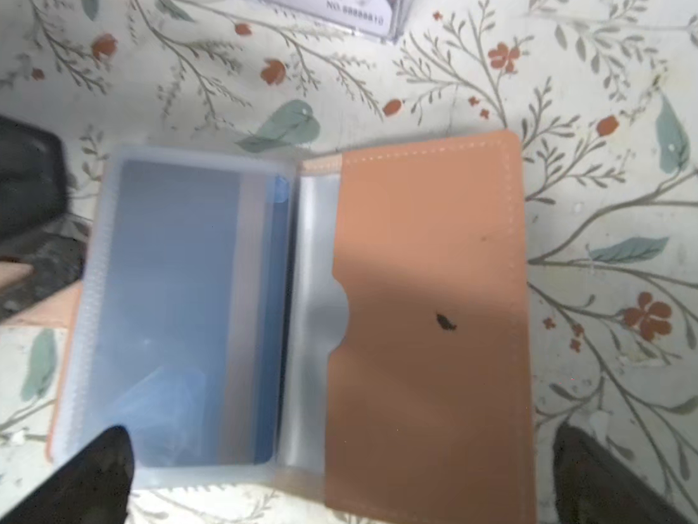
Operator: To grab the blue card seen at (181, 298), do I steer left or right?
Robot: left
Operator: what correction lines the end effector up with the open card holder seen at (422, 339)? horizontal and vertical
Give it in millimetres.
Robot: right 24 mm and up 0 mm
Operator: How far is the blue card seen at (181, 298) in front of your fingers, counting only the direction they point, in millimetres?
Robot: 44 mm
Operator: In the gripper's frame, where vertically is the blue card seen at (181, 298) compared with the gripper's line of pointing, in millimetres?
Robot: up 6 mm
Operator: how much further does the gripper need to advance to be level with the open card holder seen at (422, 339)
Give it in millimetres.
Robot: 32 mm
